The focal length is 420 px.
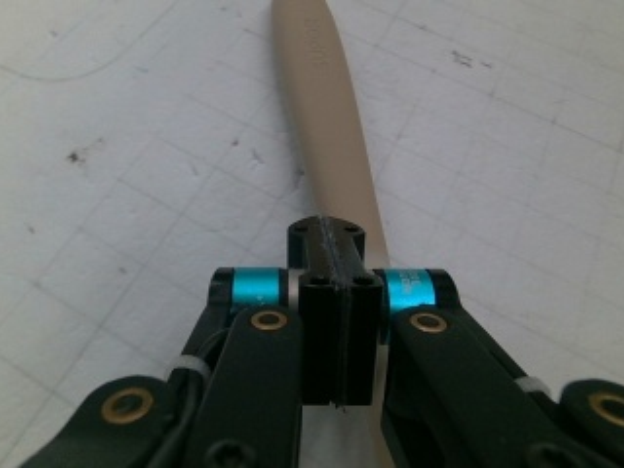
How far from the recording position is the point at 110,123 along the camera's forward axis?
139mm

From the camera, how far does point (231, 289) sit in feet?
0.26

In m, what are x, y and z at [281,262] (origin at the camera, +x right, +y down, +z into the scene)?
(-0.009, 0.008, 0.126)

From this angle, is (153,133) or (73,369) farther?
(153,133)

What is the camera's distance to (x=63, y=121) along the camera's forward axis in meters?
0.14

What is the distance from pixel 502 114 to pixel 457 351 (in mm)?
124

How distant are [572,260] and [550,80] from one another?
75 millimetres

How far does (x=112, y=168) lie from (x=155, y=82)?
3.8 cm

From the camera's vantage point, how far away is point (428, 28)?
0.17 meters

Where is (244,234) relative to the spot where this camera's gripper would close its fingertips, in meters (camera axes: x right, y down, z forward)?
(-0.022, -0.007, 0.015)

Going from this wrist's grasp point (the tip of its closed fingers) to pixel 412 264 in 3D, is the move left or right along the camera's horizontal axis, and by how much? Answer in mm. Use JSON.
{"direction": "right", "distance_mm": 29}

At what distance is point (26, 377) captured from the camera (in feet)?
0.34

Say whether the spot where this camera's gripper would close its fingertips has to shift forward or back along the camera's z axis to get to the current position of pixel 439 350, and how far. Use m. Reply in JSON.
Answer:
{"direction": "back", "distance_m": 0.050}

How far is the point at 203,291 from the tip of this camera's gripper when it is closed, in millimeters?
34

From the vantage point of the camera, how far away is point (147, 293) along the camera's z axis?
11.8 centimetres

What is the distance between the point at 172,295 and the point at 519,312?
0.10 metres

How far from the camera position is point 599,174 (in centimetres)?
15.4

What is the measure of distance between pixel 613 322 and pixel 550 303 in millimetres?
19

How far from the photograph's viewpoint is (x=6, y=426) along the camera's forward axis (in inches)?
3.93

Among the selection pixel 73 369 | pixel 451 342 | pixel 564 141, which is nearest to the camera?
pixel 451 342

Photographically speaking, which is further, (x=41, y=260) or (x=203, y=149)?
(x=203, y=149)

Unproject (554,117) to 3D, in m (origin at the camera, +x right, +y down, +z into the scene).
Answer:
(0.089, -0.043, 0.162)

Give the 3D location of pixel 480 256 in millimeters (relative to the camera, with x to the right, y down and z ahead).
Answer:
(52, 7, 135)

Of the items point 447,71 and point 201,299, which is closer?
point 201,299

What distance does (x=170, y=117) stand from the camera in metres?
0.14

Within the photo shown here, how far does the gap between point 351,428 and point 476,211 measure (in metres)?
0.08

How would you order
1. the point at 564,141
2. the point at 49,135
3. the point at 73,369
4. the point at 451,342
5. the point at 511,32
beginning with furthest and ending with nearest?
the point at 511,32 > the point at 564,141 > the point at 49,135 > the point at 73,369 > the point at 451,342
